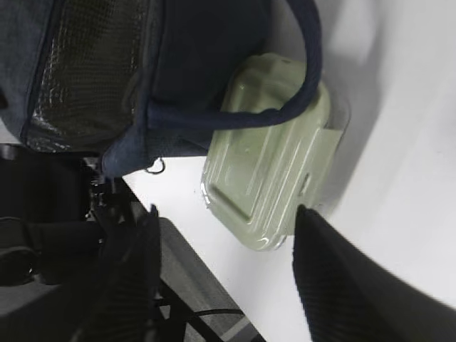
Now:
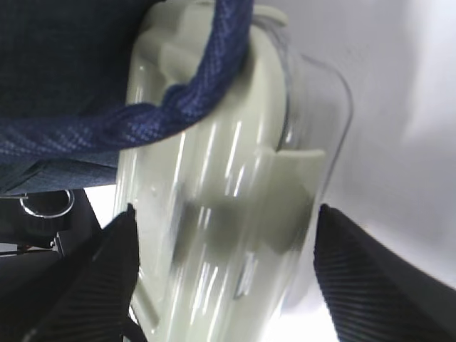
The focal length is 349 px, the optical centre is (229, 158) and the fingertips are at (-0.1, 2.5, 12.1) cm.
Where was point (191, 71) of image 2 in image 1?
[286, 92]
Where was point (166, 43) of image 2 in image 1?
[265, 77]
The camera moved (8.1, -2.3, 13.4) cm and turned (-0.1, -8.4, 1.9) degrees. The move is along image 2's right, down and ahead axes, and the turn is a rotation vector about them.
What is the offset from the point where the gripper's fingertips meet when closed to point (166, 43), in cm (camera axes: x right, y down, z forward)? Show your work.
In image 1: (265, 77)
Lens distortion: small
Corrected for the turn = (265, 77) rotated by (0.1, 8.4, -1.9) degrees = (315, 72)
Parallax in x = 315 − 166 = 149 px
Pixels from centre = 315 − 229 = 86 px
Depth = (focal length × move right − pixels from centre × move ahead) ÷ parallax = (349 × 8.1 − 86 × 13.4) ÷ 149 = (2826.9 − 1152.4) ÷ 149 = 1674.5 ÷ 149 = 11.2 cm
Right of the camera = (x − centre x) × depth ÷ focal length = (166 − 229) × 11.2 ÷ 349 = -2.0 cm
Down from the camera = (y − centre y) × depth ÷ focal length = (43 − 158) × 11.2 ÷ 349 = -3.7 cm
Offset = (right, down, depth) − fingertips = (-2.0, -3.7, 11.2) − (-0.1, 2.5, 12.1) = (-1.9, -6.2, -0.9) cm
If I closed now, would that point be between the fingertips? no
